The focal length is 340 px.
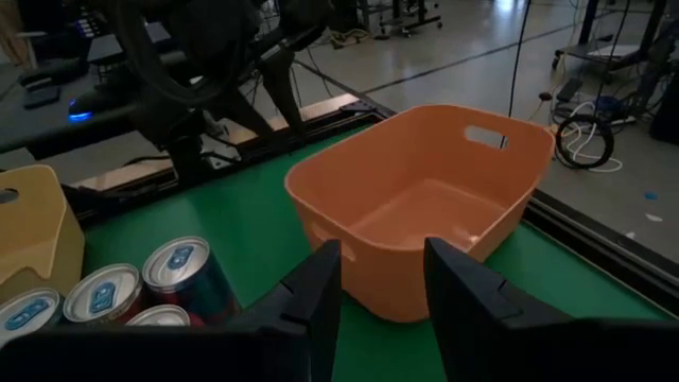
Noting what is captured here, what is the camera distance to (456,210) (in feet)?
1.545

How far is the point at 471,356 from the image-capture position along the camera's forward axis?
7.1 centimetres

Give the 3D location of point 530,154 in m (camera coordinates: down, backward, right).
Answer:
(-0.045, -0.394, 0.217)

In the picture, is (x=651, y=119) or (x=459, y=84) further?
(x=459, y=84)

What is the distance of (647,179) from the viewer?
66.81 inches

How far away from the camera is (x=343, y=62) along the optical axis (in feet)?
12.426

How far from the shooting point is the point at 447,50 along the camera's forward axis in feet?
11.807

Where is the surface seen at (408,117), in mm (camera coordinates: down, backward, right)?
(-104, -474, 92)

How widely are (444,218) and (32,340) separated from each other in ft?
1.506

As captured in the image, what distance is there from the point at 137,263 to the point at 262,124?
0.993 feet

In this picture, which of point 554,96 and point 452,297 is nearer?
point 452,297

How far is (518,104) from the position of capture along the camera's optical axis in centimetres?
247.9

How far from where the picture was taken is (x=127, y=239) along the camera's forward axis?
514 mm

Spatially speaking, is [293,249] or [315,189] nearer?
[315,189]

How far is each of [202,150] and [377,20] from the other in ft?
15.020

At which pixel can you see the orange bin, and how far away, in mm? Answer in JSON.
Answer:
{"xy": [424, 213], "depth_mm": 475}

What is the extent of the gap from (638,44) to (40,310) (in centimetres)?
369.0

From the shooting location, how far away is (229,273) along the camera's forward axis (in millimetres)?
436
